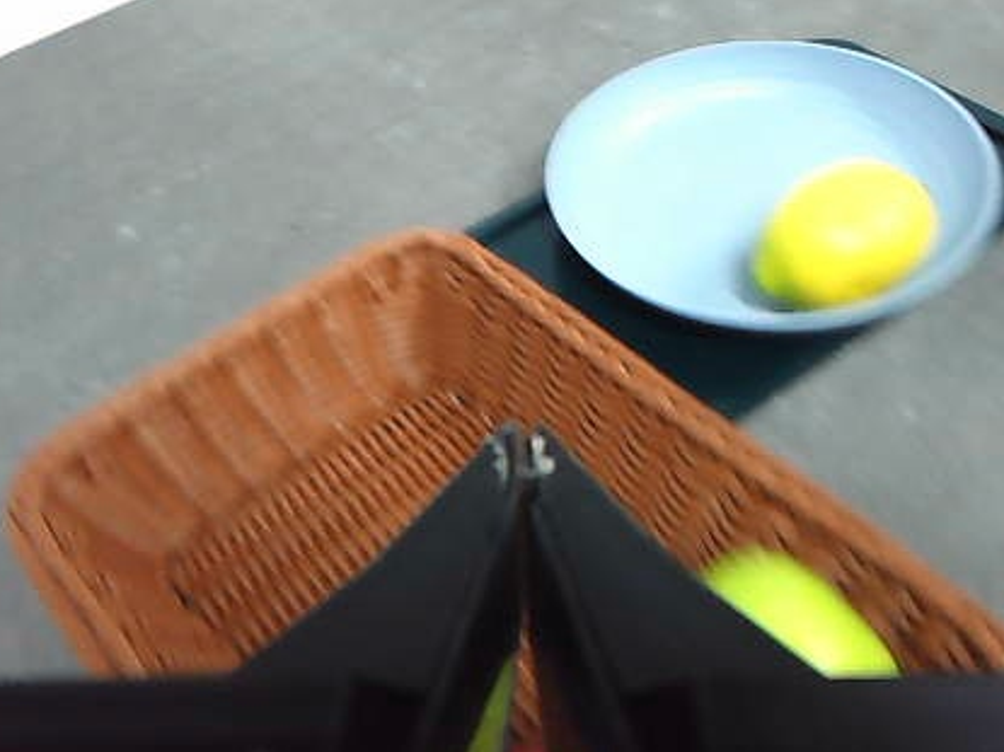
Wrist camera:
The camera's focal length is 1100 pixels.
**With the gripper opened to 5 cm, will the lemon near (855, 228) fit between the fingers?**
No

